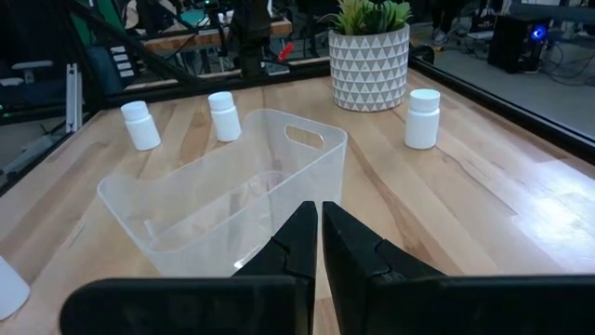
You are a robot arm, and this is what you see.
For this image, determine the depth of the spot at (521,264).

Maybe 24.0 centimeters.

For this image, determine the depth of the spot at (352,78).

Maybe 49.9 centimeters.

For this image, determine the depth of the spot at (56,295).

Maybe 26.3 centimeters.

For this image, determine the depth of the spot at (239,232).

Maybe 22.5 centimeters.

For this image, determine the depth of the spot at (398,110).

Maybe 51.5 centimeters.

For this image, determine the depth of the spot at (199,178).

Maybe 33.9 centimeters.

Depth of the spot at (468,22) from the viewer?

Roughly 396.1 centimeters from the viewpoint.

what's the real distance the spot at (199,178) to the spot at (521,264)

They're about 31.1 centimeters apart.

